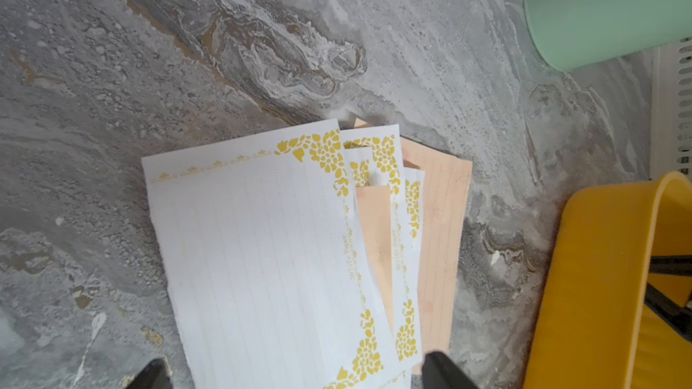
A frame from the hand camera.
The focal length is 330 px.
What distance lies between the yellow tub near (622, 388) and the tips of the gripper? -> 23.6 cm, roughly.
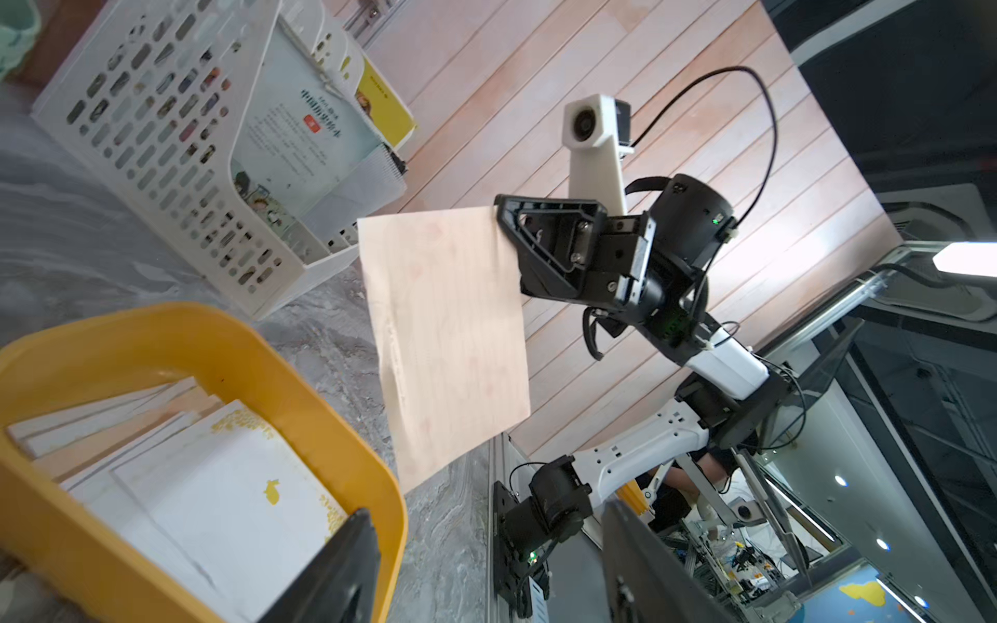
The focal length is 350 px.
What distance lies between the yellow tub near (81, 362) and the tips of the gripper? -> 25.2 cm, roughly.
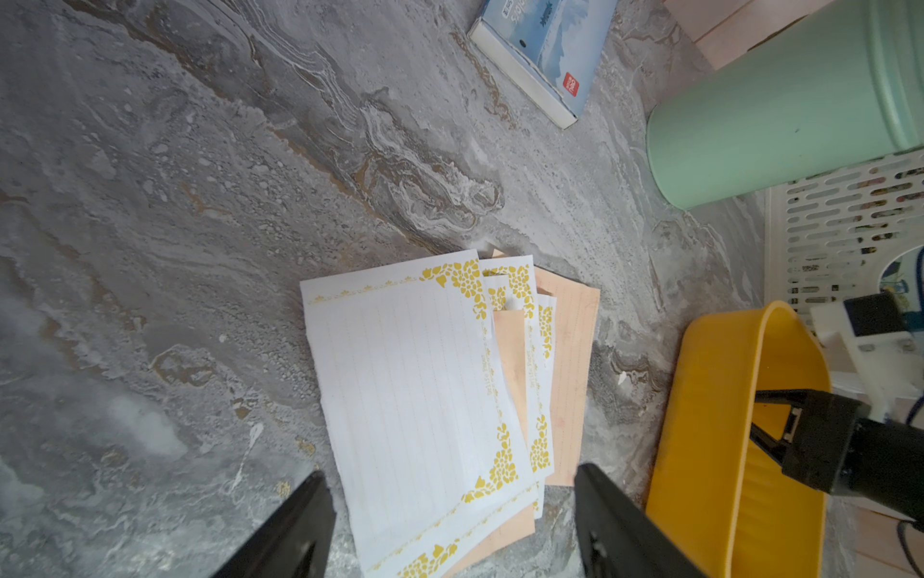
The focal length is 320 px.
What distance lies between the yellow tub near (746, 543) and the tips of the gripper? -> 38.4 cm, roughly.
